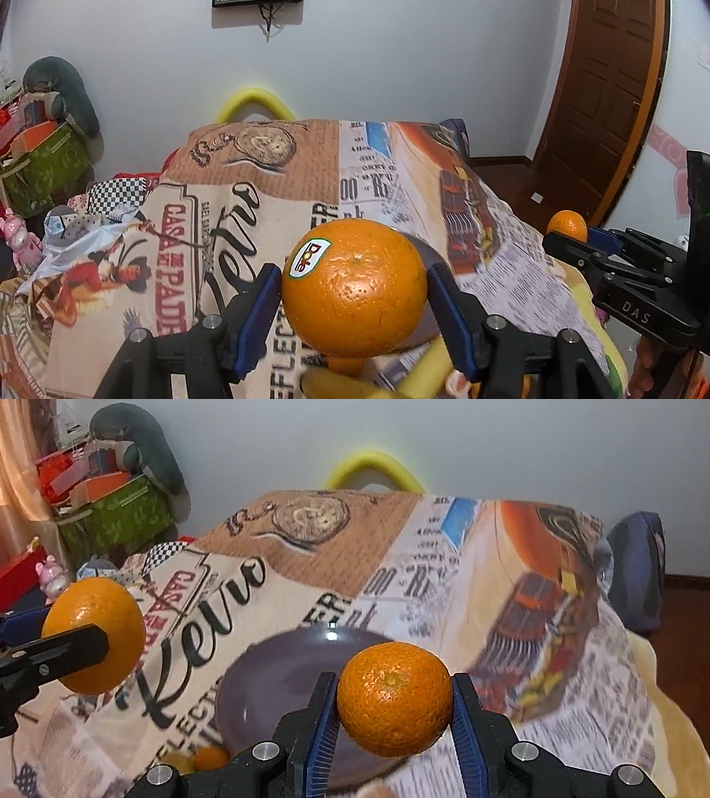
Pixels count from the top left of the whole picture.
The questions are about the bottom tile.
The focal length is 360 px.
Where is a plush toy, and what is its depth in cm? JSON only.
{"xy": [156, 445], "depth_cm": 120.1}
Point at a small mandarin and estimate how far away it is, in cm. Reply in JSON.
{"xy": [394, 698], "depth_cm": 9.8}
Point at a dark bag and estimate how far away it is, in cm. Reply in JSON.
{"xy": [636, 573], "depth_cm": 108.9}
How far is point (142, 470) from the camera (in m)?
1.247
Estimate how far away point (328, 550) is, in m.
0.528
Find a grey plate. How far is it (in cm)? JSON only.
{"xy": [279, 695], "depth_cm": 32.0}
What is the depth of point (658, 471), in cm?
109.4
